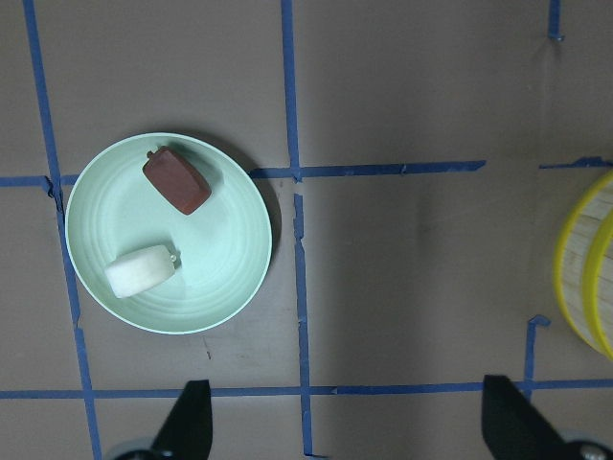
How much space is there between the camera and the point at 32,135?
434 millimetres

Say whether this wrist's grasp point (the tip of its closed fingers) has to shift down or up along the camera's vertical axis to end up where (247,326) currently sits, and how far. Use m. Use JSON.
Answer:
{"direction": "down", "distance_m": 0.043}

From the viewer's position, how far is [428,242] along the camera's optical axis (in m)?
0.451

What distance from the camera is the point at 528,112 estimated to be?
0.423 m

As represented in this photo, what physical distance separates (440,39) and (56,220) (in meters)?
0.416

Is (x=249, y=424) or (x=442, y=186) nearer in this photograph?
(x=442, y=186)

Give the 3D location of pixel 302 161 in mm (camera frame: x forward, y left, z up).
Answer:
(436, 7, 69)

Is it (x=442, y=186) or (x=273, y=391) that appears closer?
(x=442, y=186)

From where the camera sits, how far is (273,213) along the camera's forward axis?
1.467 feet

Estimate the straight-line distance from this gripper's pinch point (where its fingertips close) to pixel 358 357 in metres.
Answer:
0.331

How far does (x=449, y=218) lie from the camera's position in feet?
1.461

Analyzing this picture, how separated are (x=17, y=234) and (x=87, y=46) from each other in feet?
0.666

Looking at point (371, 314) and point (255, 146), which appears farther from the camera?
point (371, 314)

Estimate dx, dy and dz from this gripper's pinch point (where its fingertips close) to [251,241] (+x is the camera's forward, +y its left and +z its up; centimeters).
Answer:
(28.1, 7.0, 4.8)

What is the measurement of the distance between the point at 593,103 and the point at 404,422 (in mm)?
378

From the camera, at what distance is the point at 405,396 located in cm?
48.7

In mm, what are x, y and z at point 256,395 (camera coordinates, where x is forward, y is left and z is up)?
(490, 58, -180)

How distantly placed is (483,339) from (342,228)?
19.3 centimetres

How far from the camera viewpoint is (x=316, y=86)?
0.421m

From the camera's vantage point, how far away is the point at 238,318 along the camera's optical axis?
18.57 inches

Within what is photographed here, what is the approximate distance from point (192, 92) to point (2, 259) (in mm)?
267

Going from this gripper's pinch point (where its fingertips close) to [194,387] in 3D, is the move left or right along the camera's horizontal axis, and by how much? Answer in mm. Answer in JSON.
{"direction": "left", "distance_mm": 48}

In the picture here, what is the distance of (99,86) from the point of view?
16.69 inches

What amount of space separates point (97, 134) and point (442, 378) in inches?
17.19

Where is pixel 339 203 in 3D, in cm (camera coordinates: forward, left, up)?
(44.4, -3.0, 2.8)
